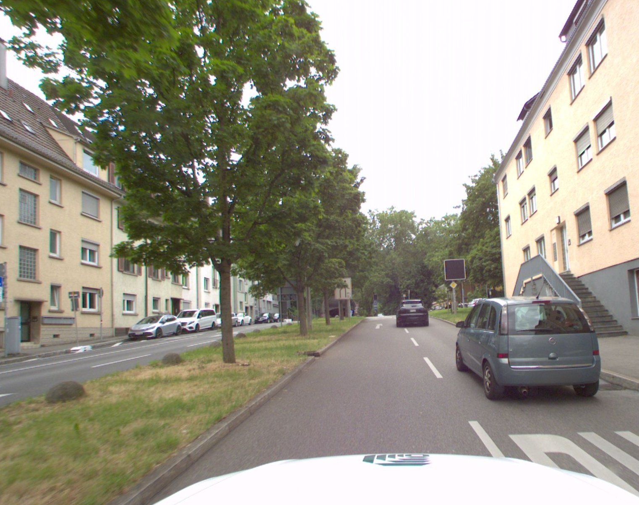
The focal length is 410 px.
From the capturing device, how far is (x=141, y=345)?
2263cm

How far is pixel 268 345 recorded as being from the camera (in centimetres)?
1396

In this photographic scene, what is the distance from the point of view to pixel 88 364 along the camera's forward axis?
1461 centimetres

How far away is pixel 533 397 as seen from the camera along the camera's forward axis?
16.1 ft

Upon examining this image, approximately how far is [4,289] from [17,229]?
17.9 feet

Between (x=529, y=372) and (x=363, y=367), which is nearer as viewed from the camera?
(x=529, y=372)

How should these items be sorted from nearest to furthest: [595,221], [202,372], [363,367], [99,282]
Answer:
1. [202,372]
2. [363,367]
3. [595,221]
4. [99,282]

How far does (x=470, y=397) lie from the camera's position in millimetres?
5906

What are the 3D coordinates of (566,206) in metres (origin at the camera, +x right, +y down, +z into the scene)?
(10.53, -2.00, 16.02)

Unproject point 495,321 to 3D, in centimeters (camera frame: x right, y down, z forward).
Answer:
(272, 103, 582)

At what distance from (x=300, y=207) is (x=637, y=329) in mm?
10624

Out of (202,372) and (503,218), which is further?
(503,218)

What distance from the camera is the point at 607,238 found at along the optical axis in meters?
12.5

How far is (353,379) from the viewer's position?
7.98 metres

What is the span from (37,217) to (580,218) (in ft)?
89.3

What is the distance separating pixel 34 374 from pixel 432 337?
13.0 meters

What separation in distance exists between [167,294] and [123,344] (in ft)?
36.3

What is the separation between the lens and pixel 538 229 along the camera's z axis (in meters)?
19.6

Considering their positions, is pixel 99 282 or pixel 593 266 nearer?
pixel 593 266

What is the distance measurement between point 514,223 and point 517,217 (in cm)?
73

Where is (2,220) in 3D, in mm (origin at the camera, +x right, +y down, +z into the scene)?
(-15049, -1317, 23290)

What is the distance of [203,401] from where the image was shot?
20.2 ft

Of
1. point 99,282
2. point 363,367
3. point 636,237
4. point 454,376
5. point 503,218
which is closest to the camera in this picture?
point 454,376
